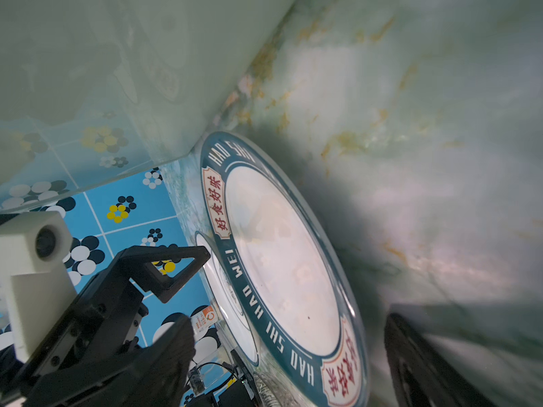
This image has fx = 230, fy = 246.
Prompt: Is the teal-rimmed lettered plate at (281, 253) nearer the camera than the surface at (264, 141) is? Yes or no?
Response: no

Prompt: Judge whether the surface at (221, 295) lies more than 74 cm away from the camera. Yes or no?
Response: no

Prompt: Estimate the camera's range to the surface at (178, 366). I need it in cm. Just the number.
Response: 8.5

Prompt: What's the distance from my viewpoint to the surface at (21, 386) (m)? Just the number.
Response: 0.150

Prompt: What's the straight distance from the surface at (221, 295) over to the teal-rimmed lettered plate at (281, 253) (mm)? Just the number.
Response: 278

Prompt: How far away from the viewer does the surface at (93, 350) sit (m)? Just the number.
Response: 0.186

